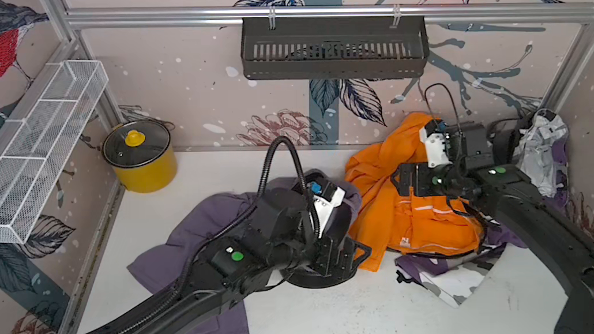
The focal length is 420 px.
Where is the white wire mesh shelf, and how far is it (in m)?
(28, 155), 0.791 m
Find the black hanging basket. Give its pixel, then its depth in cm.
(276, 48), 108.2 cm
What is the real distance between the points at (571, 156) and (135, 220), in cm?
113.5
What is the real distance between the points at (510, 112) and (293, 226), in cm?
89.1
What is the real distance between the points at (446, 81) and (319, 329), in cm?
71.5
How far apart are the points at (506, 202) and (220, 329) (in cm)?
61.0
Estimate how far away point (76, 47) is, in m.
0.98
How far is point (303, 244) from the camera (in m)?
0.65
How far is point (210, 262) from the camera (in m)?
0.55
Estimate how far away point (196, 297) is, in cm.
50.5
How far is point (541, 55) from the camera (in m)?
1.05
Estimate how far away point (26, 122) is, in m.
0.78
